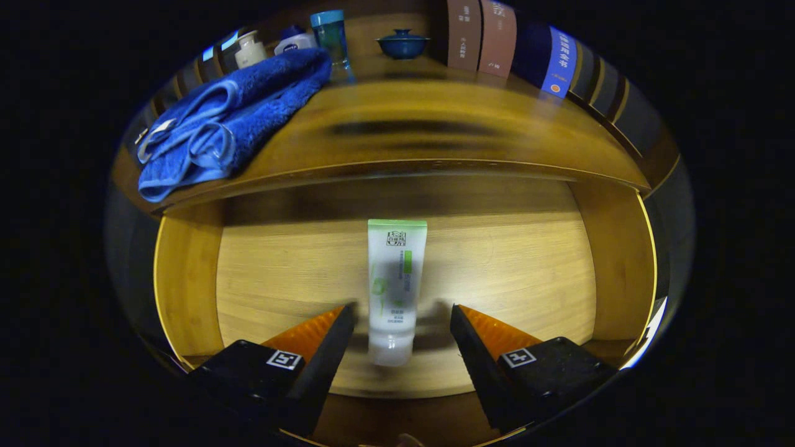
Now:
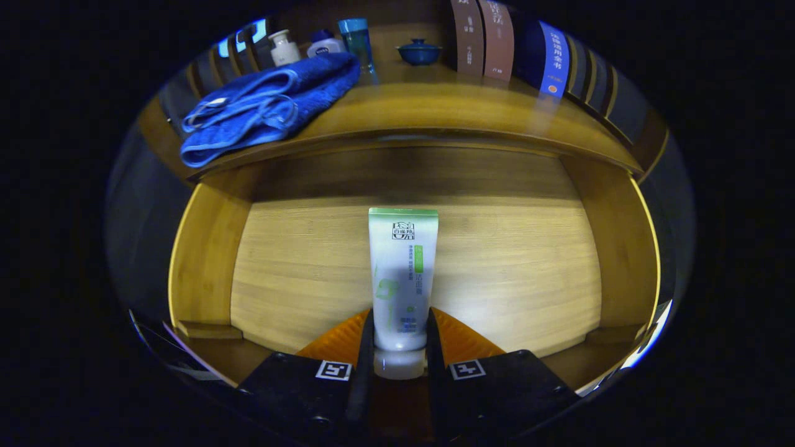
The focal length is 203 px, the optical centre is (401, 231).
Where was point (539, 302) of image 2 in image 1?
[534, 325]
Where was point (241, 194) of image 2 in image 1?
[211, 218]
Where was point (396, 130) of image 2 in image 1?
[374, 163]
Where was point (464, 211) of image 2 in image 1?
[457, 235]
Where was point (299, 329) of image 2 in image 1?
hidden
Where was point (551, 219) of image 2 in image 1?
[549, 236]
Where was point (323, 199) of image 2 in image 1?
[296, 224]
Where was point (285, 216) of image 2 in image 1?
[258, 244]
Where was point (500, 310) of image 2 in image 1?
hidden
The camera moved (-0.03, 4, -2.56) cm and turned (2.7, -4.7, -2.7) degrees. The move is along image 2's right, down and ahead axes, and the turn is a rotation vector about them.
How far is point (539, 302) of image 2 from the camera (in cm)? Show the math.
Match in image 1: (534, 325)
Lens distortion: too large to triangulate
Estimated depth: about 16.2 cm
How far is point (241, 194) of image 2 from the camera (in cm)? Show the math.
Match in image 1: (211, 218)
Lens distortion: too large to triangulate
Estimated depth: about 22.0 cm
